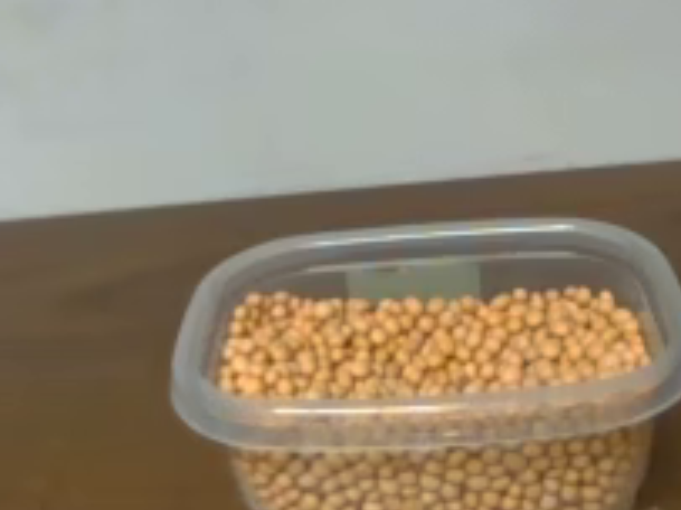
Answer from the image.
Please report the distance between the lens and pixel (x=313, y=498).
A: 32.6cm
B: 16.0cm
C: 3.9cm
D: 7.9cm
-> A
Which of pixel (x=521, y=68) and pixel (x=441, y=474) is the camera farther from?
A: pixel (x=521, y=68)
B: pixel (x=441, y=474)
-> A
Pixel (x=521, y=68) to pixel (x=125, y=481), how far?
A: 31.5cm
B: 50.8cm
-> A
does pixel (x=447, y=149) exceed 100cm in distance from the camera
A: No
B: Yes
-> A
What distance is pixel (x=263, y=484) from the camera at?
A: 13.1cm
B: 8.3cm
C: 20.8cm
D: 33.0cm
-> D
